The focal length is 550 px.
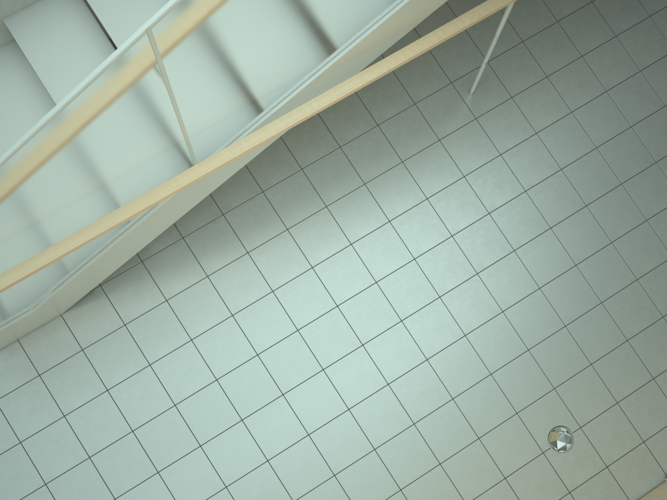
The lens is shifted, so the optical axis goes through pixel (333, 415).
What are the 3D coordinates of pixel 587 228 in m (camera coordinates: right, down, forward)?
(1.83, -1.34, 3.98)

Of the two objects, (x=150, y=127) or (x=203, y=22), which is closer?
(x=203, y=22)

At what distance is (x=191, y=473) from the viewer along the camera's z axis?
3.66 metres

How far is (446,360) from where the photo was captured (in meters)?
3.83

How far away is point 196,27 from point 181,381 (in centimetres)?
203

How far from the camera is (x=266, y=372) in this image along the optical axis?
375 cm

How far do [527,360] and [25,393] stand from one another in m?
3.41

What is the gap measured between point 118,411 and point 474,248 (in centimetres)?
270

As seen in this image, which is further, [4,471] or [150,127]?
[4,471]

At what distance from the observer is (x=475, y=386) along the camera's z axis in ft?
12.5

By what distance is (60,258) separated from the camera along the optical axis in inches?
115

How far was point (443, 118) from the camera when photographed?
4008 mm

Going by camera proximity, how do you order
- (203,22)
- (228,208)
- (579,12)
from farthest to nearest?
1. (579,12)
2. (228,208)
3. (203,22)

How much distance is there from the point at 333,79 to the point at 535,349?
215cm

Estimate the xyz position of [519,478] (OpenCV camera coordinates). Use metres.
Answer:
(1.27, 0.43, 3.77)

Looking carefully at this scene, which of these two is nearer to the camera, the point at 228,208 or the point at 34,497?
the point at 34,497

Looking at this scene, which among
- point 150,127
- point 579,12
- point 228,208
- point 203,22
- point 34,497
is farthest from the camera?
point 579,12

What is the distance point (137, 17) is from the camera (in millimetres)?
3274

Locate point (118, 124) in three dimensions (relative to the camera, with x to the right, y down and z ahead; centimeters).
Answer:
(-98, -133, 252)

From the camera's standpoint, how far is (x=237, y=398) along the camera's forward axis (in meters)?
3.72

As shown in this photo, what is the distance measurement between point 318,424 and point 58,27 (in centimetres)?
295

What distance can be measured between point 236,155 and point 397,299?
4.68 ft

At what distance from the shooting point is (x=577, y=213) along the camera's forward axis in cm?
399
